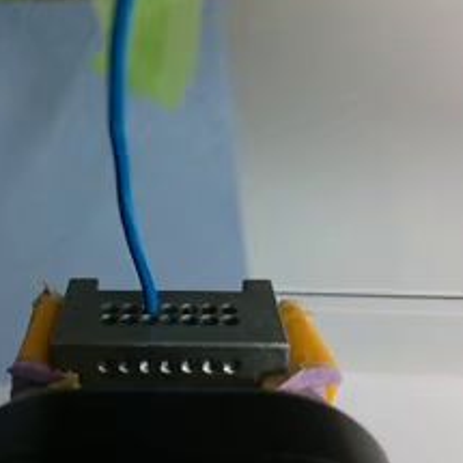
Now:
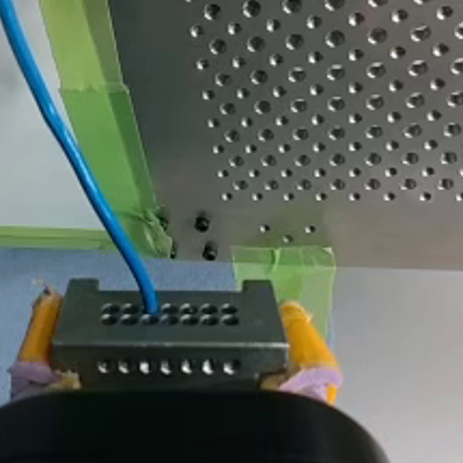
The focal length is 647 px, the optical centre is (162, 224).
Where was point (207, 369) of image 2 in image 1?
moved
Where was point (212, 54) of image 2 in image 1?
out of view
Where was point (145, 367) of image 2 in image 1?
moved
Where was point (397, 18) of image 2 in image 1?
out of view
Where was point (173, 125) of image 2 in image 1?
out of view
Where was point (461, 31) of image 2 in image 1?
out of view
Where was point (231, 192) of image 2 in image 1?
out of view
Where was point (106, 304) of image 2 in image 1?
on the gripper
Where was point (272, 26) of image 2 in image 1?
out of view
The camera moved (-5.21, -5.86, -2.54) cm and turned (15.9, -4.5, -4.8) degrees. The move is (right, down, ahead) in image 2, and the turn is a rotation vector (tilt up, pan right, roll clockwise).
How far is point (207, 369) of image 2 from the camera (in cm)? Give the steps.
Match in image 1: it moved, so can't triangulate
Depth by eye: about 11.5 cm
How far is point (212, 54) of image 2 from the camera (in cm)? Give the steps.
Match in image 1: out of view, so can't triangulate
Depth by eye: about 35.2 cm
